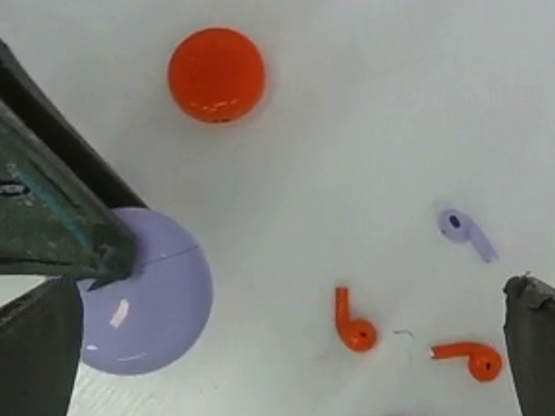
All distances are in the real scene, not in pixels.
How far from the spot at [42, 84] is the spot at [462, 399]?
0.262 m
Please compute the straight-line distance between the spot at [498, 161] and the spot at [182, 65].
0.164 m
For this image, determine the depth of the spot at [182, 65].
0.370 m
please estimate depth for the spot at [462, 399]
0.337 m
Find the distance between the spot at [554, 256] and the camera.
0.351 m
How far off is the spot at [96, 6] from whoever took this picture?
0.402 m
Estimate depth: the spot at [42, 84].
0.392 m
